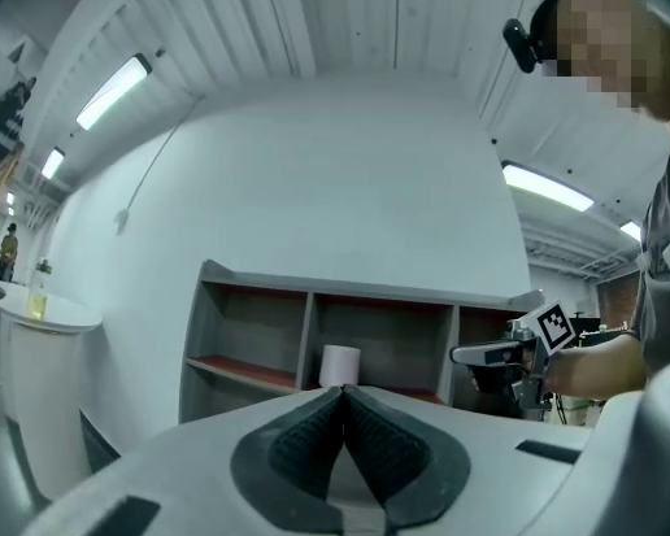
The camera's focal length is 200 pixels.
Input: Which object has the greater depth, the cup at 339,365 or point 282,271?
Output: Point 282,271
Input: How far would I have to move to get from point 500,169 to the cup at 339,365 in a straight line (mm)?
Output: 979 mm
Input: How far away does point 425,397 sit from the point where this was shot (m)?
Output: 0.353 m
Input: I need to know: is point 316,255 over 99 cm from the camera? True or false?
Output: False
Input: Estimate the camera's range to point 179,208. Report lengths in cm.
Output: 77.5 cm
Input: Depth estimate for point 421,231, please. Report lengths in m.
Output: 0.590 m
